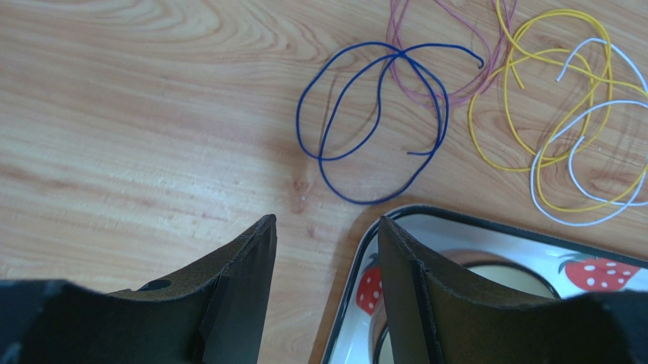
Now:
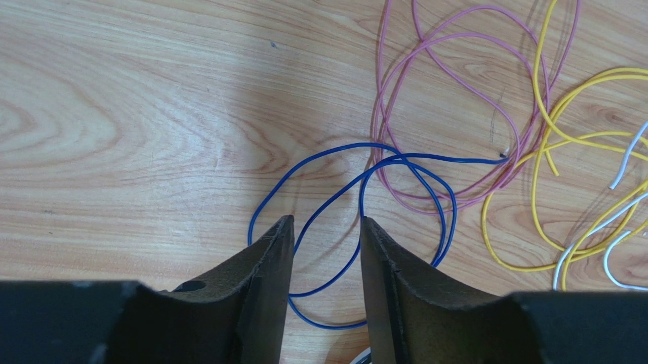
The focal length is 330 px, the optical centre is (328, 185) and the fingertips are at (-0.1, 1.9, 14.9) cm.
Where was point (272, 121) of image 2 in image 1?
[320, 26]
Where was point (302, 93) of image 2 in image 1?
[341, 8]
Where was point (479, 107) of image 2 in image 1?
[461, 30]
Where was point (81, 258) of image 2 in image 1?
[179, 116]
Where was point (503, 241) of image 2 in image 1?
[487, 141]
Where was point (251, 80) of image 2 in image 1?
out of view
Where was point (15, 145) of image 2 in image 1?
[156, 26]
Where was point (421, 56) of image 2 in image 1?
out of view
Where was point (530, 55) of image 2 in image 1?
out of view
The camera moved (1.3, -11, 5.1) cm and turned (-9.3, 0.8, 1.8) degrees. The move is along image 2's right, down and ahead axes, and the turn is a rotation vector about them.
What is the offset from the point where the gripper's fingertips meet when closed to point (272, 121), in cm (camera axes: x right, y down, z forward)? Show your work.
Same point in image 1: (320, 26)
Lens distortion: small
With the camera's turn undone = (320, 26) rotated by (9.3, -0.8, -1.8) degrees = (308, -46)
Shift in y = -46 - 121 = -167 px
Pixels from centre = -46 - 185 = -231 px
Depth = (focal length * move down - pixels from centre * move ahead) / shift = (330 * (-11) - (-231) * 5.1) / (-167) = (-3630 - (-1178.1)) / (-167) = -2451.9 / (-167) = 14.7 cm
Right of the camera = (x - centre x) * depth / focal length = (272 - 328) * 14.7 / 330 = -2.5 cm
Down from the camera = (y - centre y) * depth / focal length = (121 - 185) * 14.7 / 330 = -2.9 cm
Offset = (right, down, depth) - fingertips = (-2.5, -2.9, 14.7) - (-0.1, 1.9, 14.9) = (-2.4, -4.8, -0.2) cm
Would the fingertips close on that exact spot? no
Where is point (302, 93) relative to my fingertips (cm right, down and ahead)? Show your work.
Same point in image 1: (341, 8)
Lens distortion: small
With the camera's turn undone = (341, 8) rotated by (9.3, -0.8, -1.8) degrees = (330, -68)
Shift in y = -68 - 93 = -161 px
Pixels from centre = -68 - 185 = -253 px
Depth = (focal length * move down - pixels from centre * move ahead) / shift = (330 * (-11) - (-253) * 5.1) / (-161) = (-3630 - (-1290.3)) / (-161) = -2339.7 / (-161) = 14.5 cm
Right of the camera = (x - centre x) * depth / focal length = (302 - 328) * 14.5 / 330 = -1.1 cm
Down from the camera = (y - centre y) * depth / focal length = (93 - 185) * 14.5 / 330 = -4.0 cm
Offset = (right, down, depth) - fingertips = (-1.1, -4.0, 14.5) - (-0.1, 1.9, 14.9) = (-1.0, -5.9, -0.4) cm
Would the fingertips close on that exact spot? no
